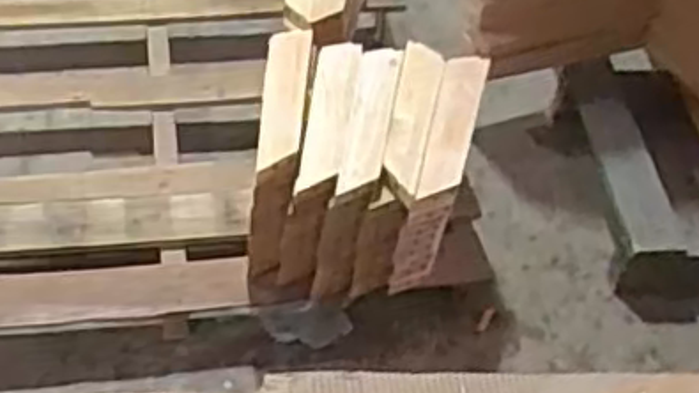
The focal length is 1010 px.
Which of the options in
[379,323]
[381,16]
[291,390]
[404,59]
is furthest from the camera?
[381,16]

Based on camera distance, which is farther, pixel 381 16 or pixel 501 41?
pixel 381 16

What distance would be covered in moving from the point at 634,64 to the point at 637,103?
70 mm

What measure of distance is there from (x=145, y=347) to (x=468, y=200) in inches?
22.36

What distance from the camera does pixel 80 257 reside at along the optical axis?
1.59 m

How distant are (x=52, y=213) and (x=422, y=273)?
0.59m

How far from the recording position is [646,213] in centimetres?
170.3

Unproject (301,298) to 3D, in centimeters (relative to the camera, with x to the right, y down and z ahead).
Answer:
(-7.5, 15.8, 157.6)

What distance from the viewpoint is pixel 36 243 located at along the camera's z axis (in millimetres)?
1571

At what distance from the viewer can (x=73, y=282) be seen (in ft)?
5.08

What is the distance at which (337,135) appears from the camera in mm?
1387

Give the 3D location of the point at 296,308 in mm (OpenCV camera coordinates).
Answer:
(-84, 177, 1599)

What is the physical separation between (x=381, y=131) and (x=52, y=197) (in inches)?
22.98

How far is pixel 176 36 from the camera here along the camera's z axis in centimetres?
194.2

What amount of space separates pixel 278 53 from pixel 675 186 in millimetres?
778

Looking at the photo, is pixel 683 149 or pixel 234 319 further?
pixel 683 149

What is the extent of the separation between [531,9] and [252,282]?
26.30 inches

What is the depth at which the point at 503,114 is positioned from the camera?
194.0 cm

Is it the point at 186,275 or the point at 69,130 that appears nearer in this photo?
the point at 186,275

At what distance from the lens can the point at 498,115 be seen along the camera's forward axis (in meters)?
1.94

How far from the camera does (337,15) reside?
5.850ft

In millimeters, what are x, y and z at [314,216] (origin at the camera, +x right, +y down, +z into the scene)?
(-50, 28, 1425)

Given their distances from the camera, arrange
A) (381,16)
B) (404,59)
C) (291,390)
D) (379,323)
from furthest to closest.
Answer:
(381,16), (379,323), (404,59), (291,390)
